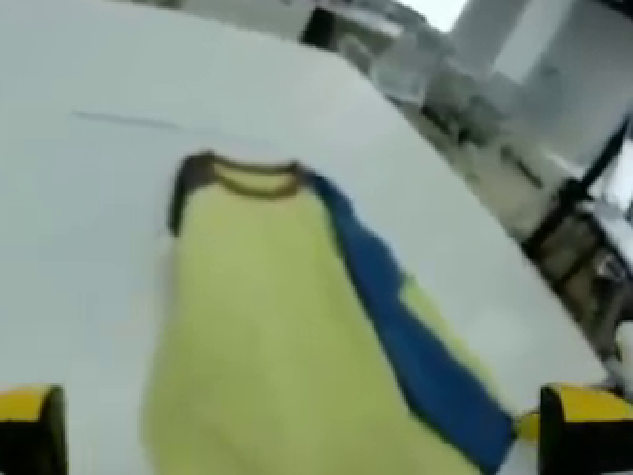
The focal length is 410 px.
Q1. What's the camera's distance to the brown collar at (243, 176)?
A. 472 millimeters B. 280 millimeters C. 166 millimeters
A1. A

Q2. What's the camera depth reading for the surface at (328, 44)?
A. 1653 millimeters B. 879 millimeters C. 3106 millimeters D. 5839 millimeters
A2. C

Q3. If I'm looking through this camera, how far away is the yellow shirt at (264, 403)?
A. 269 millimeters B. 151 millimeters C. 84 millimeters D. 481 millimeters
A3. A

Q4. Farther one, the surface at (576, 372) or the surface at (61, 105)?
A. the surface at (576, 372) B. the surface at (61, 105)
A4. A

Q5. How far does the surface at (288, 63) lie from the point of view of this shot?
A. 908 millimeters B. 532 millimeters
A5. A

